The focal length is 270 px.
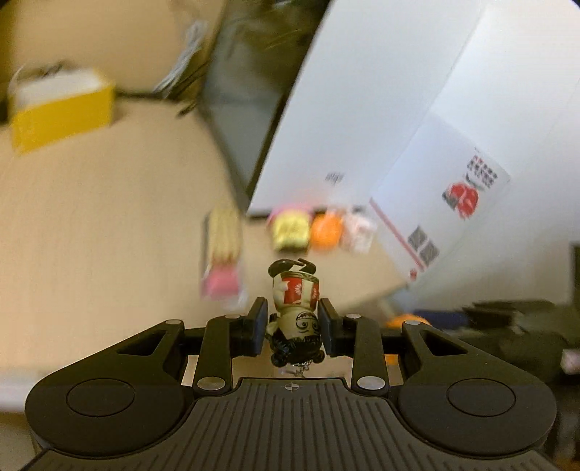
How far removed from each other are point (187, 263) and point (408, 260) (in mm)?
290

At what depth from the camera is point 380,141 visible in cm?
31.4

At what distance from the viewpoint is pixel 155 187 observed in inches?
11.93

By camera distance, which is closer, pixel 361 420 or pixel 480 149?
pixel 361 420

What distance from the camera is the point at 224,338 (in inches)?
3.23

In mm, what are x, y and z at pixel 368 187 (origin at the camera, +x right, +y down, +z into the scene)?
(110, -78, 377)

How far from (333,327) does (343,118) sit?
0.753 ft

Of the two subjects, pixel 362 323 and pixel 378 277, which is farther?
pixel 378 277

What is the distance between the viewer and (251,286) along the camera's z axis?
259 mm

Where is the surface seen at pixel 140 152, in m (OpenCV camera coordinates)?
(-0.224, -0.130, 0.340)

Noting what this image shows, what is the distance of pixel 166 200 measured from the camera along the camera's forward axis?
0.969ft

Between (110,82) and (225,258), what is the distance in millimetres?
503

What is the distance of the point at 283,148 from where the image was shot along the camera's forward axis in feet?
0.840

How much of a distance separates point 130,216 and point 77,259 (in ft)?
0.259

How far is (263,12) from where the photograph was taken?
0.232 meters

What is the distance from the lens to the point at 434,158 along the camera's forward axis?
31.0 cm

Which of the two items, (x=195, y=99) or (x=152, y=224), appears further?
(x=195, y=99)

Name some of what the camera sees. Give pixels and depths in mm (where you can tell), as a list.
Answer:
- yellow toy (291, 232): 282 mm
- worktop (109, 217): 245 mm
- pink-and-yellow pack (222, 254): 247 mm
- big white box (363, 109): 261 mm
- little toy figurine (295, 312): 132 mm
- yellow box (62, 112)
